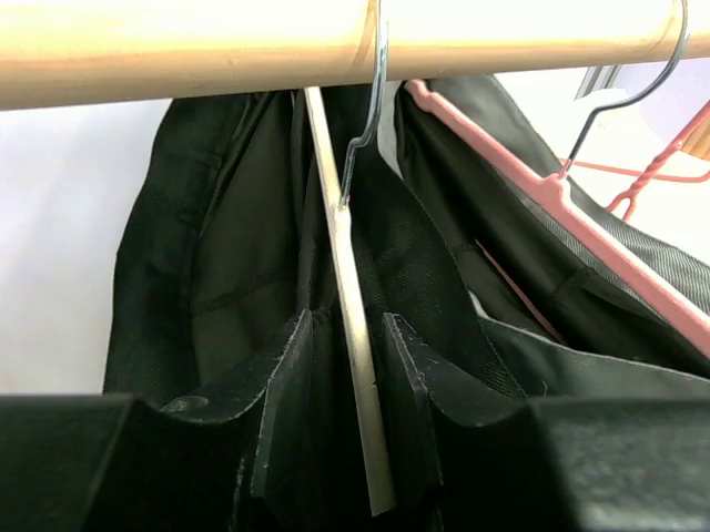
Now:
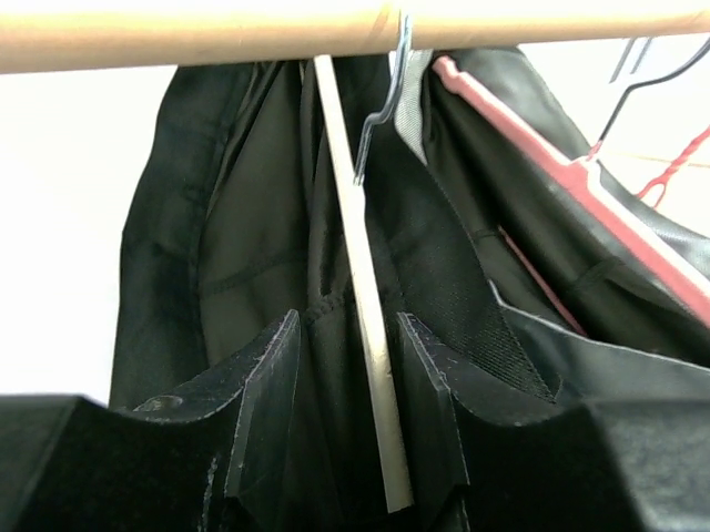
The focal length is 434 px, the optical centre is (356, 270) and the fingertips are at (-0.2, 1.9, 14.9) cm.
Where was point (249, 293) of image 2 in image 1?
[239, 311]
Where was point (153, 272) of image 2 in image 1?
[146, 291]
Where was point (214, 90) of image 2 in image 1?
[208, 119]
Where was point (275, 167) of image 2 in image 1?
[265, 191]
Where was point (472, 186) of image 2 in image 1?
[448, 203]
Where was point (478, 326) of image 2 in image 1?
[459, 335]
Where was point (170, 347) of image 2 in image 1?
[161, 364]
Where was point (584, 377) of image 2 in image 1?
[570, 385]
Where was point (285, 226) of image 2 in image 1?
[275, 247]
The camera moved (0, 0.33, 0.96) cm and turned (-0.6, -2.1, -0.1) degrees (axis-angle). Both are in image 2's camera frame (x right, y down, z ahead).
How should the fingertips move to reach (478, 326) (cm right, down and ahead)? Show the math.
In image 1: (459, 335)
Lens distortion: small
Corrected for the turn = (459, 335) rotated by (0.6, 2.1, 0.1) degrees = (476, 331)
Parallax in y = 331 - 326 = 5 px, too small to triangulate
Depth by eye ≈ 13.8 cm
Right of the camera = (x - centre x) · depth / focal length = (478 - 356) · 13.8 / 434 = 3.9 cm
Down from the camera = (y - centre y) · depth / focal length = (326 - 270) · 13.8 / 434 = 1.8 cm
Offset = (right, down, depth) - fingertips = (3.9, 1.8, 13.8) - (-0.2, 1.9, 14.9) = (4.1, -0.1, -1.1) cm
Would the fingertips close on that exact spot? maybe
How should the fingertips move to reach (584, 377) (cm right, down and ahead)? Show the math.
In image 1: (570, 385)
Lens distortion: small
Corrected for the turn = (570, 385) rotated by (0.6, 2.1, 0.1) degrees = (589, 383)
Parallax in y = 383 - 377 = 6 px, too small to triangulate
Depth by eye ≈ 16.6 cm
Right of the camera = (x - centre x) · depth / focal length = (584 - 356) · 16.6 / 434 = 8.7 cm
Down from the camera = (y - centre y) · depth / focal length = (377 - 270) · 16.6 / 434 = 4.1 cm
Offset = (right, down, depth) - fingertips = (8.7, 4.1, 16.6) - (-0.2, 1.9, 14.9) = (8.9, 2.2, 1.7) cm
Would the fingertips close on that exact spot? no
